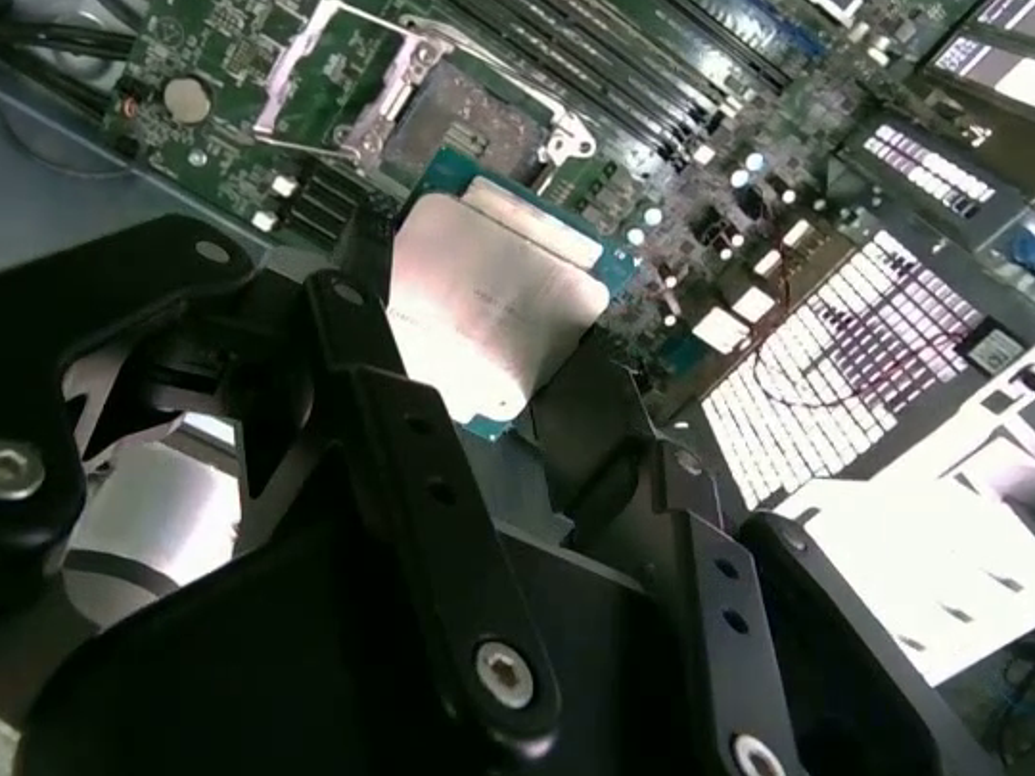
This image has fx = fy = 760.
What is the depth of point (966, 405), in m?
0.23
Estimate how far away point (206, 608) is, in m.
0.06
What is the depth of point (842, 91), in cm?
32.7
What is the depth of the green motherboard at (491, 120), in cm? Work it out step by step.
Physical size ≈ 34.4 cm
Opposite edges: (108, 120), (940, 120)
Apparent size = 940 − 108 = 832 px
Distance = focal length × physical size / apparent size = 760 × 34.4 / 832 = 31.4 cm
